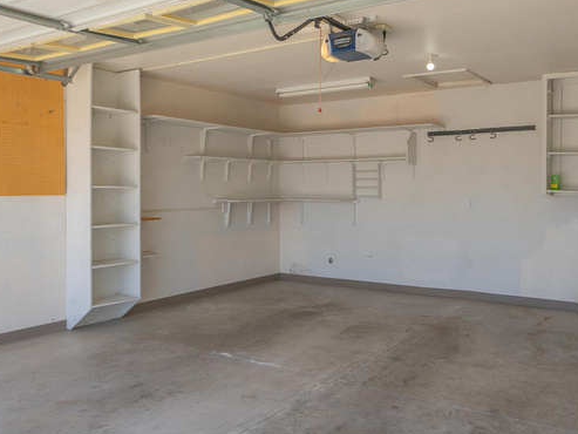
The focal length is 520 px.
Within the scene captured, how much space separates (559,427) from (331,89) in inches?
167

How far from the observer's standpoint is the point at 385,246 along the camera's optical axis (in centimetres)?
699

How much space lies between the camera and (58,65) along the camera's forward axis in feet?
16.2

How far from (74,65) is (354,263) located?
4277 mm

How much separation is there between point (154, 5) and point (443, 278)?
15.9ft

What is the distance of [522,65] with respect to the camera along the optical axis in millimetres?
4889

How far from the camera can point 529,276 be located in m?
5.83

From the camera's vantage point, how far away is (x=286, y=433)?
3.02m

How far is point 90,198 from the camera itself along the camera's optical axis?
513 centimetres

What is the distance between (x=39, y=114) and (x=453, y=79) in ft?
14.2

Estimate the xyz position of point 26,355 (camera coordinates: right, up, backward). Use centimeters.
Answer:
(-215, -115, -460)

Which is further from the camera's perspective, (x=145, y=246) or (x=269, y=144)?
(x=269, y=144)

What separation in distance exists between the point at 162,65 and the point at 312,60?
1.53m

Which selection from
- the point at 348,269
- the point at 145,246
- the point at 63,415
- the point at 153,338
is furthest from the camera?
the point at 348,269

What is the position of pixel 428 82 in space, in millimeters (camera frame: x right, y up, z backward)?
(1676, 1597, -5930)

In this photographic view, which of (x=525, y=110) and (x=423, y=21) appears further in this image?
(x=525, y=110)

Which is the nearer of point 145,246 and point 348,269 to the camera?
point 145,246

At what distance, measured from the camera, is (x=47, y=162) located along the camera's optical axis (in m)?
5.21

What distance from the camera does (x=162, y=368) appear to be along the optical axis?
419 centimetres

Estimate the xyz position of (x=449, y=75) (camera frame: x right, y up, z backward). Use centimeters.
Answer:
(179, 156, -548)

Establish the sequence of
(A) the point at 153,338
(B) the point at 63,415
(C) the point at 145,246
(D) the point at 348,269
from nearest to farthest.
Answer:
(B) the point at 63,415 < (A) the point at 153,338 < (C) the point at 145,246 < (D) the point at 348,269

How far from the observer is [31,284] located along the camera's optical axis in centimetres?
515

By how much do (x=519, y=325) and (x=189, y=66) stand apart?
4.27 meters
